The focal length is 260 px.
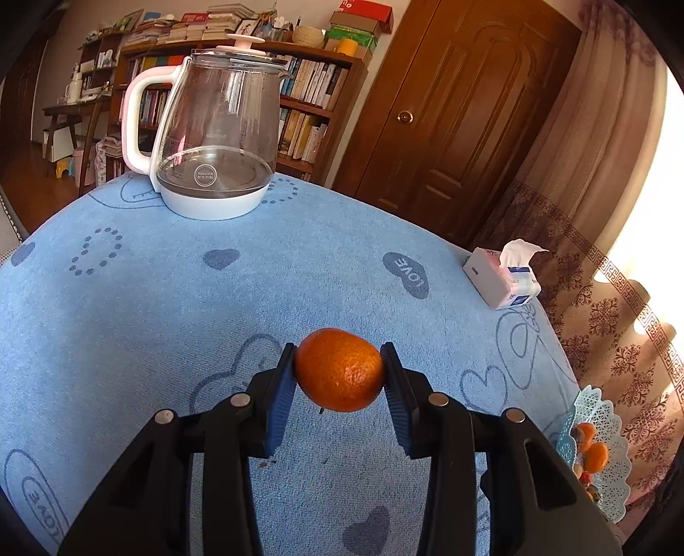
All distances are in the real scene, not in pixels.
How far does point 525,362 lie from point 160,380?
1.259 ft

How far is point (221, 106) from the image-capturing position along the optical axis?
203mm

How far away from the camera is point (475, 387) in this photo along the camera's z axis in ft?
0.71

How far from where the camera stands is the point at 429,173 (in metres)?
1.16

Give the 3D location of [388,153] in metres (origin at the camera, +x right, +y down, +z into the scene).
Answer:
(0.238, -0.628, 1.155)

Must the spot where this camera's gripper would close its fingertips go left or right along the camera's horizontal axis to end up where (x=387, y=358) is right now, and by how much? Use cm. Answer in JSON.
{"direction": "right", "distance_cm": 2.0}

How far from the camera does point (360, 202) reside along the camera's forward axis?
409mm

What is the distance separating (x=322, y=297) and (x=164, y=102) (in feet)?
5.29

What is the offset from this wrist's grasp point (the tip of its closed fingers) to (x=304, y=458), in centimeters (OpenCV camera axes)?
(-2.1, 7.2, 0.3)

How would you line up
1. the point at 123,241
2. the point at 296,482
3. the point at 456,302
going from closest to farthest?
the point at 296,482
the point at 123,241
the point at 456,302

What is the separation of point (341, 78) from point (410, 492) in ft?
4.02

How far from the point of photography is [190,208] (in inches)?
9.49

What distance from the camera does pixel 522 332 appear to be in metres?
0.32

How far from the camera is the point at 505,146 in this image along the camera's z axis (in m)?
0.98

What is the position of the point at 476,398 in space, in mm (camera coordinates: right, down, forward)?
(129, 109, 206)

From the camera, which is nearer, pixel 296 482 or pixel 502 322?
pixel 296 482

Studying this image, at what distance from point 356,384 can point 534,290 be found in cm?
40.2

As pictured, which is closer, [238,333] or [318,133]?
[238,333]

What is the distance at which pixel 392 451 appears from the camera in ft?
0.50

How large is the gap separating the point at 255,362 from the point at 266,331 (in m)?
0.03

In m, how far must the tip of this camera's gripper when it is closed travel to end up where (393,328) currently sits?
0.12

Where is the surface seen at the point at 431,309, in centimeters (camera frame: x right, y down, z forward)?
(10.4, 3.0, 28.1)

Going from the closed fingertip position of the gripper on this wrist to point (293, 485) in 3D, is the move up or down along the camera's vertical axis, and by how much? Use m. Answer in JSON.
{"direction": "down", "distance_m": 0.084}

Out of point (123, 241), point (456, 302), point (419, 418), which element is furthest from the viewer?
point (456, 302)

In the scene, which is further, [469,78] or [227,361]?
[469,78]

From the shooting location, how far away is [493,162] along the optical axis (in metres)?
1.04

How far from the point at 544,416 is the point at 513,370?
7.7cm
